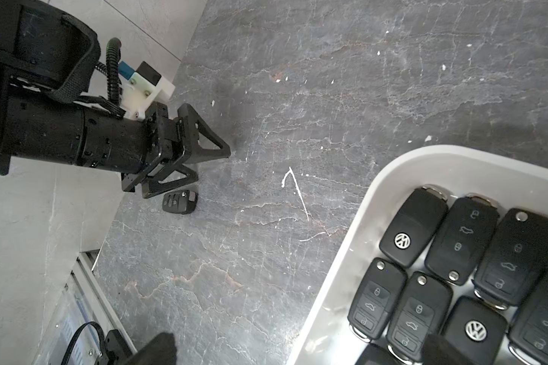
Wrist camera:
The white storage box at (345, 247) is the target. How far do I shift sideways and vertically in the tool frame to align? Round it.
3 cm right, 3 cm down
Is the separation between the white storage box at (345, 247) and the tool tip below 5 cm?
no
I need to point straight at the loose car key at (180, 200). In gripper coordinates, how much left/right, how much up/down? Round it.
19 cm left, 9 cm down
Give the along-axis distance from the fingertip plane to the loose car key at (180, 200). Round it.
28 cm
